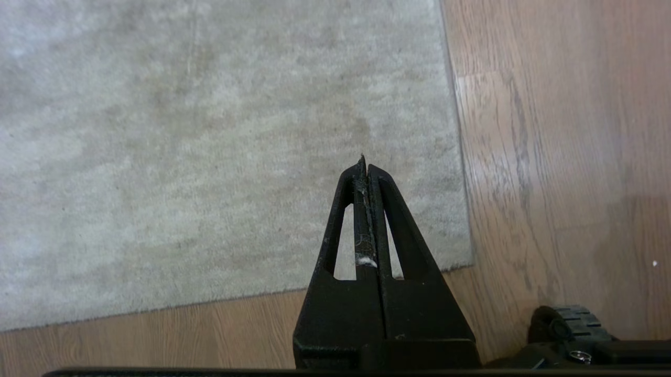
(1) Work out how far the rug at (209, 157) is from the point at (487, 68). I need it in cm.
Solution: 52
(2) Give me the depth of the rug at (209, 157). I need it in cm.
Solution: 61
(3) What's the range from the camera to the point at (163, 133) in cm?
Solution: 62
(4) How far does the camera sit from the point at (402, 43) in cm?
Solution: 60
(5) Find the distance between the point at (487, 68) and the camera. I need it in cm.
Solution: 60
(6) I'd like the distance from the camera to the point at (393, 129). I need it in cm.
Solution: 60
